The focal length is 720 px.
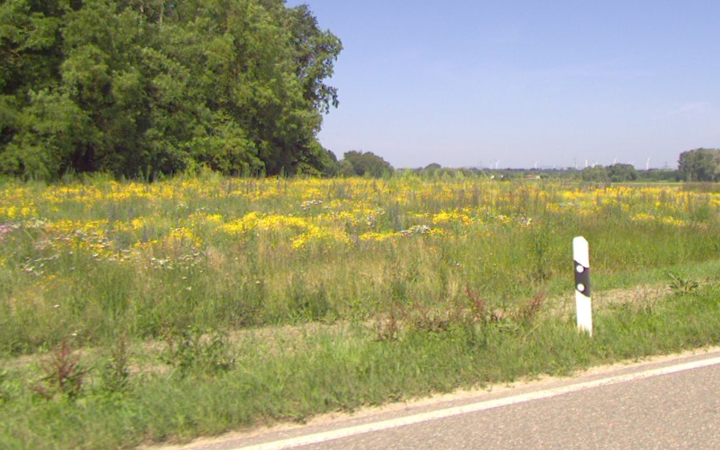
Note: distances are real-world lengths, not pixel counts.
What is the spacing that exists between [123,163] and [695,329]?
42.9 m

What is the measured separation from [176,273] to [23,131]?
1430 inches

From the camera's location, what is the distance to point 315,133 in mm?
66996

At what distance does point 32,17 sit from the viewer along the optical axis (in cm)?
4152

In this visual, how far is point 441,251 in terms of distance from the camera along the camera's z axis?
497 inches

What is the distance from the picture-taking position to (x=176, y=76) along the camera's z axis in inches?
1898

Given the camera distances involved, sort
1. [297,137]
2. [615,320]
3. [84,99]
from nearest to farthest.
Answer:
[615,320], [84,99], [297,137]

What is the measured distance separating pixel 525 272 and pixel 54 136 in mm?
41937

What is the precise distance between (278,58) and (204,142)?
34.5 feet

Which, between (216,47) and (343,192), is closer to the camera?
(343,192)

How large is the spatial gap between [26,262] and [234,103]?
41.5 meters

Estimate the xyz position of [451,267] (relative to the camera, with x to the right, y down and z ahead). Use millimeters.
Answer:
(1595, 697, 12694)

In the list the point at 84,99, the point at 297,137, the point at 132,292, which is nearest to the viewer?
the point at 132,292

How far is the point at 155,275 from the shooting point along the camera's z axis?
9.61 meters

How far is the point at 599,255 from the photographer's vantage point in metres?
14.8

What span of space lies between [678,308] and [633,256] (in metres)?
8.53

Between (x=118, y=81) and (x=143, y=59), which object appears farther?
(x=143, y=59)

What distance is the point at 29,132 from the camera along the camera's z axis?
4223 cm

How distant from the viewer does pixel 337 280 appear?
36.4 feet

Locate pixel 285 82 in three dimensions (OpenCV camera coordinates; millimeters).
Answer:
(-5649, -10475, 54641)

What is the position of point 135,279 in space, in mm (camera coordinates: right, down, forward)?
(-2997, 695, 9792)

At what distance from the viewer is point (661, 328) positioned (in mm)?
6363
